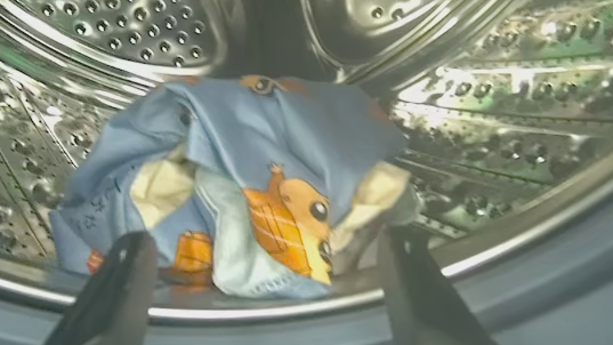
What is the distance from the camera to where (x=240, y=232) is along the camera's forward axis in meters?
0.170

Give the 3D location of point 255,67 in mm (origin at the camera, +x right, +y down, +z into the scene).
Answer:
(-42, -83, 443)

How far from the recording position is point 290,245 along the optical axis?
168 mm

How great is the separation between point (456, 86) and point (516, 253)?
23.7cm

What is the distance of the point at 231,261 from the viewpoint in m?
0.168

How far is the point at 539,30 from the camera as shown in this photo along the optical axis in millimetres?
364

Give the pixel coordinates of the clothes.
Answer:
(238, 185)

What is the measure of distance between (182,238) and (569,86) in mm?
258

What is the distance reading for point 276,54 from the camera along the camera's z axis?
441mm

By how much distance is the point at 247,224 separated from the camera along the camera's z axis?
171 mm

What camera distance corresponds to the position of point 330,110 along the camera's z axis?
0.205 metres

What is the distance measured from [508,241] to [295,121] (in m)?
0.081

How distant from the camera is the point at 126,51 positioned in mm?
400

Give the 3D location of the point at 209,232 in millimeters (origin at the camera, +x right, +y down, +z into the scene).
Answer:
(-32, 19, 180)
